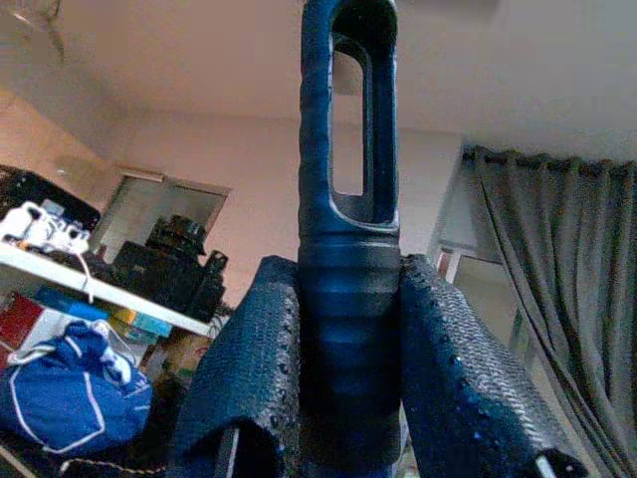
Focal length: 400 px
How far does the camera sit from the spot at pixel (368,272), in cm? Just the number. 8.2
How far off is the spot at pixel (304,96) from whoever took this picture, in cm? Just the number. 8.5
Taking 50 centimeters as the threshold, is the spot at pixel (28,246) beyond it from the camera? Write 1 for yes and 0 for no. 1
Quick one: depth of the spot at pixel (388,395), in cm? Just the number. 8.3
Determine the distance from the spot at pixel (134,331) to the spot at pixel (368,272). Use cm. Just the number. 112.8
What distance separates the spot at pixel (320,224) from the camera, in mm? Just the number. 83
